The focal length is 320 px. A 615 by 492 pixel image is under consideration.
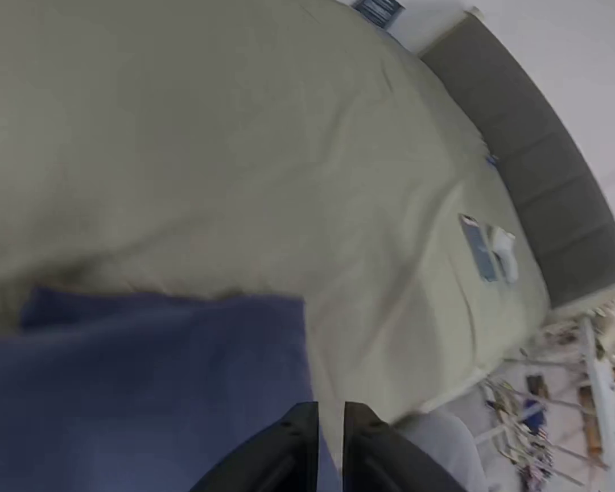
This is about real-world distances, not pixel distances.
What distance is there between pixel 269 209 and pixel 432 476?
25.3cm

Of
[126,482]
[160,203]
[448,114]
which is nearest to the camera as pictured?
[126,482]

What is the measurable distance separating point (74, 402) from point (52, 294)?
6.1 cm

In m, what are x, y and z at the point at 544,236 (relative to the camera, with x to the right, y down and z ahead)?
(0.673, -0.041, 0.759)

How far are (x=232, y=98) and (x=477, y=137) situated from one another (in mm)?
843

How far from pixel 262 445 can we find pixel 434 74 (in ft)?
4.23

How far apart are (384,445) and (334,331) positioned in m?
0.20

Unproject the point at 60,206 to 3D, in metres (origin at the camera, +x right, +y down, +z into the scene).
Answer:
(-0.164, -0.029, 0.174)

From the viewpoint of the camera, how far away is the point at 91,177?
196 mm

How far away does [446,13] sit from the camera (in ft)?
3.37

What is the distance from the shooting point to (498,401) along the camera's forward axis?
125.2 cm

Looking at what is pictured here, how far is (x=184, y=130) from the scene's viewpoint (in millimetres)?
266

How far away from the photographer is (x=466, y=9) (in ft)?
3.29

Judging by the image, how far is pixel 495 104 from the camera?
88.9 centimetres

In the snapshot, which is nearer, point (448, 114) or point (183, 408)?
point (183, 408)

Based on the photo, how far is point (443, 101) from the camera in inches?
35.81

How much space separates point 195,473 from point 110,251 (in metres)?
0.15

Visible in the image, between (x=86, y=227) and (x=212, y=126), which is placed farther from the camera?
(x=212, y=126)

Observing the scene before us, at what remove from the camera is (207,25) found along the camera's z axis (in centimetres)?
36.0

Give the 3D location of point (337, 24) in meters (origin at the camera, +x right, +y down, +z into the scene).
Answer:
(0.060, -0.551, 0.680)

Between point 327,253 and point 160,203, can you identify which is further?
point 327,253

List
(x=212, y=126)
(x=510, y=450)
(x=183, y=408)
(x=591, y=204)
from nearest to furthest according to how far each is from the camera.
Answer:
1. (x=183, y=408)
2. (x=212, y=126)
3. (x=591, y=204)
4. (x=510, y=450)

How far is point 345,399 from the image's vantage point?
250mm
